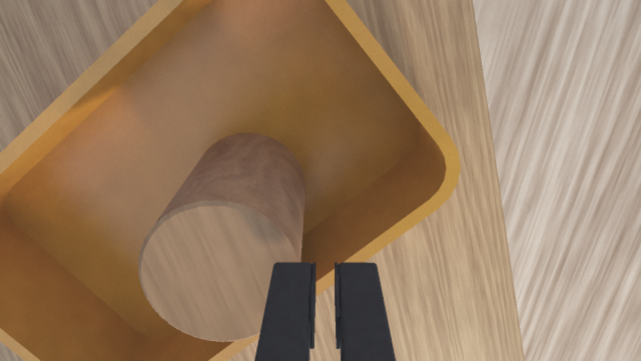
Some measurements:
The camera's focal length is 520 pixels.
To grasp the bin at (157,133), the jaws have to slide left.
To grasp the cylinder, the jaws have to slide left.
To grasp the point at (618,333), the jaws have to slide right.
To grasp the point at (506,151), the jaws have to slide right.
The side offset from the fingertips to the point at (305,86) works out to 0.8 cm to the left.
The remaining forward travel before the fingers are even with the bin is 8.2 cm.
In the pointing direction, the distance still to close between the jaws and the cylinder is 0.6 cm.
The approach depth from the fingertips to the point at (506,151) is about 8.8 cm.
